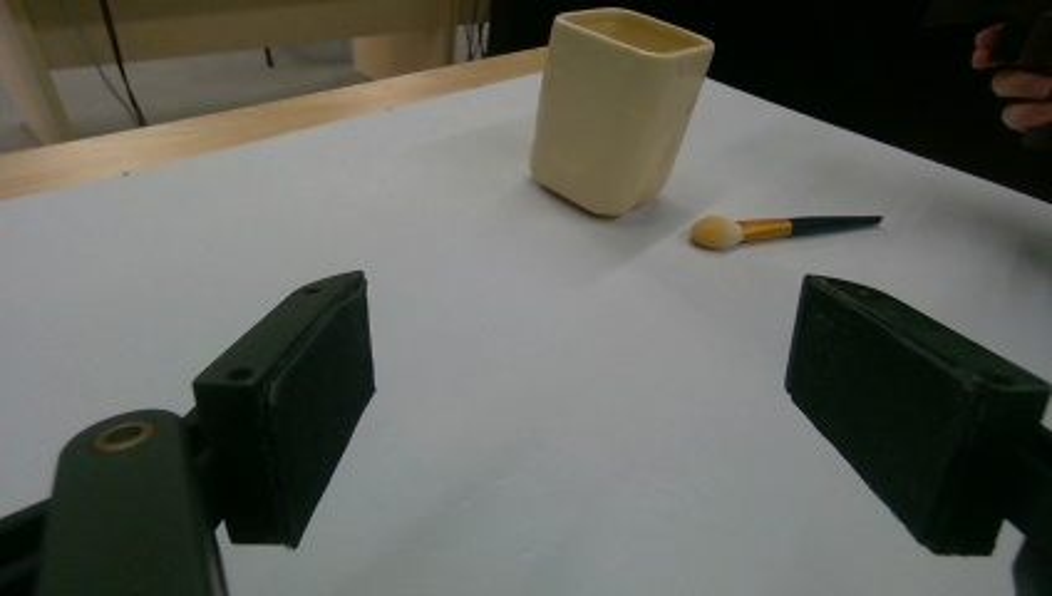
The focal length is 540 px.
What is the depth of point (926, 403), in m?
0.076
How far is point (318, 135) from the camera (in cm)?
40.3
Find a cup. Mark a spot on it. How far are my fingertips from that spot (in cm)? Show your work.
Where the fingertips would meet: pixel (574, 307), depth ≈ 11.2 cm
Cup: pixel (619, 105), depth ≈ 31.3 cm
Ahead = object depth - fingertip depth = 31.3 - 11.2 = 20.1 cm
Right of the fingertips ≈ 4.4 cm
Down from the fingertips ≈ -11.4 cm
Total distance = √(ahead² + right² + down²) = √(20.1² + 4.4² + (-11.4)²) = 23.5 cm
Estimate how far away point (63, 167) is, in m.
0.345
